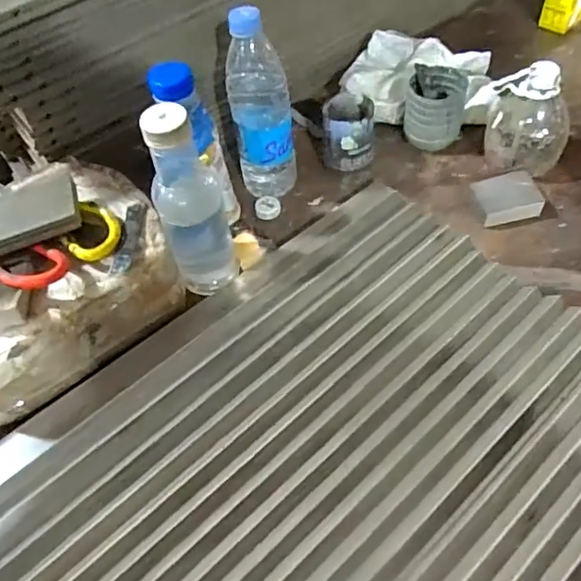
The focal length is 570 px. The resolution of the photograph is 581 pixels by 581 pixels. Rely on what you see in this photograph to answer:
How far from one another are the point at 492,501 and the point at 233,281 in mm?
334

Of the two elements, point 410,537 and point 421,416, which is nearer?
point 410,537

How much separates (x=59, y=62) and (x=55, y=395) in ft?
1.049

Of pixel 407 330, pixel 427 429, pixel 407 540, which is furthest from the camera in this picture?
pixel 407 330

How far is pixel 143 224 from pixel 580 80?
0.609 m

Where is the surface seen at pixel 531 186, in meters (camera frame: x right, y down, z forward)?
(0.272, -0.117, 0.644)

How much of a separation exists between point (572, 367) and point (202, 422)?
315 mm

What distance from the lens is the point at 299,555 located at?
0.413 meters

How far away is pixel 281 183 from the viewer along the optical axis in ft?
2.256

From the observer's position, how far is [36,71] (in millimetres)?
546

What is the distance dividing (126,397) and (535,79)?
527 millimetres

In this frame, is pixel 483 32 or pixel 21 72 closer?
pixel 21 72

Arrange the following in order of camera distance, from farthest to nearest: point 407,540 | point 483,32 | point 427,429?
point 483,32 → point 427,429 → point 407,540

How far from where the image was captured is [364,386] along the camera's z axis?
485 mm

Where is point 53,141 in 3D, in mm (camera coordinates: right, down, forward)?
(-248, -156, 600)

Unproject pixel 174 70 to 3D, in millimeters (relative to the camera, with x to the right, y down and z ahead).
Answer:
(-105, -199, 521)

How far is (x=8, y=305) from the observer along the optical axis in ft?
1.534

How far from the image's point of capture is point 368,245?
1.892 ft

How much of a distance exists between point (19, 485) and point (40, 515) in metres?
0.038

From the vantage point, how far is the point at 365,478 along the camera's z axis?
44.4 cm

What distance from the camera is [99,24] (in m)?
0.569

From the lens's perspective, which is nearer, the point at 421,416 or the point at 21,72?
the point at 421,416

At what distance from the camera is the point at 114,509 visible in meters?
0.444
